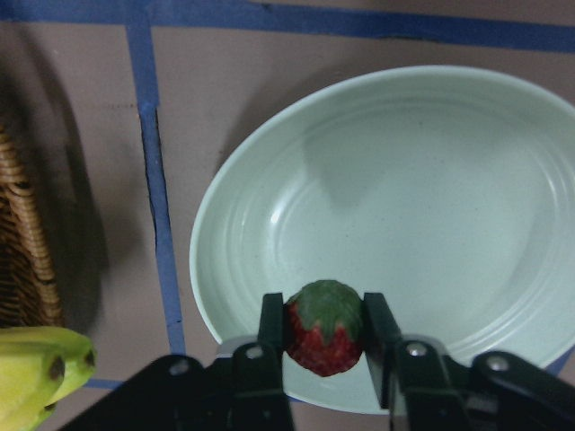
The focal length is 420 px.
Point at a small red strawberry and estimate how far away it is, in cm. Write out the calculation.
Location: (324, 312)
Endpoints: (323, 280), (325, 375)
Size in the image = √((325 − 323)² + (375 − 280)²) = 95 px
Real size ≈ 3.3 cm
Depth = focal length × real size / size in the image = 420 × 3.3 / 95 = 14.6 cm
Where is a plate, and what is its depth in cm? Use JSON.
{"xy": [414, 184], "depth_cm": 18.8}
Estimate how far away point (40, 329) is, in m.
0.175
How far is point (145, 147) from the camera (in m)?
0.189
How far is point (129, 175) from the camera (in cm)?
19.7
